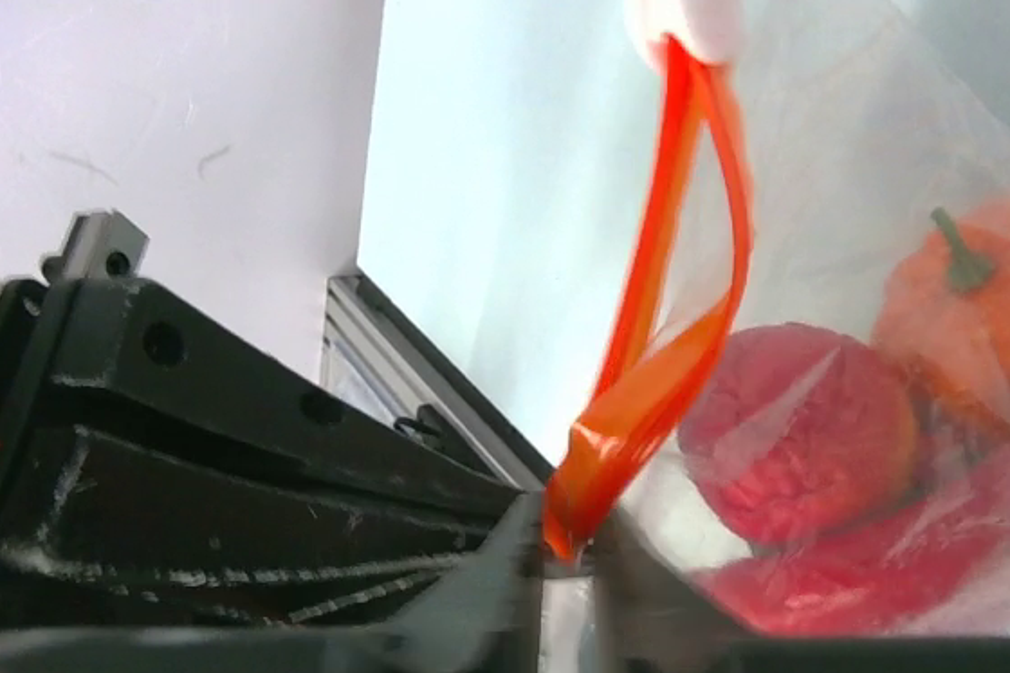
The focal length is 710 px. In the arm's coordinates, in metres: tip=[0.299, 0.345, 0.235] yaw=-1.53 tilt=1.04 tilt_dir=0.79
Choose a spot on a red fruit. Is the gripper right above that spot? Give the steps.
Red fruit: at (801, 432)
Where the gripper would land: (821, 437)
Error right in the image: about -0.006 m
Error up in the image: about 0.001 m
Image right, in the arm's axes = (cos(yaw), sin(yaw)) = (cos(-1.53), sin(-1.53)) = (0.041, -0.999)
Image up, in the arm's axes = (-sin(yaw), cos(yaw)) = (0.999, 0.041)
Move = error right * image right + error up * image up = -0.006 * (0.041, -0.999) + 0.001 * (0.999, 0.041) = (0.001, 0.006) m
New position = tip + move = (0.299, 0.345) + (0.001, 0.006) = (0.300, 0.351) m
Distance to move = sqrt(0.001^2 + 0.006^2) = 0.006 m
Lined up (within 0.02 m)? 0.006 < 0.02, so yes
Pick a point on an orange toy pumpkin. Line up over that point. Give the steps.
Orange toy pumpkin: at (992, 309)
Where the gripper would land: (821, 437)
Error right in the image: about 0.022 m
Error up in the image: about 0.037 m
Image right, in the arm's axes = (cos(yaw), sin(yaw)) = (cos(-1.53), sin(-1.53)) = (0.041, -0.999)
Image up, in the arm's axes = (-sin(yaw), cos(yaw)) = (0.999, 0.041)
Move = error right * image right + error up * image up = 0.022 * (0.041, -0.999) + 0.037 * (0.999, 0.041) = (0.038, -0.020) m
New position = tip + move = (0.299, 0.345) + (0.038, -0.020) = (0.337, 0.325) m
Distance to move = sqrt(0.038^2 + (-0.020)^2) = 0.043 m
Lined up before the move (within 0.02 m)? 0.043 >= 0.02, so no
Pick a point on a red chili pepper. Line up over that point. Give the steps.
Red chili pepper: at (864, 580)
Where the gripper would land: (821, 437)
Error right in the image: about 0.015 m
Error up in the image: about -0.042 m
Image right, in the arm's axes = (cos(yaw), sin(yaw)) = (cos(-1.53), sin(-1.53)) = (0.041, -0.999)
Image up, in the arm's axes = (-sin(yaw), cos(yaw)) = (0.999, 0.041)
Move = error right * image right + error up * image up = 0.015 * (0.041, -0.999) + (-0.042) * (0.999, 0.041) = (-0.041, -0.017) m
New position = tip + move = (0.299, 0.345) + (-0.041, -0.017) = (0.258, 0.328) m
Distance to move = sqrt((-0.041)^2 + (-0.017)^2) = 0.044 m
Lined up before the move (within 0.02 m)? 0.044 >= 0.02, so no
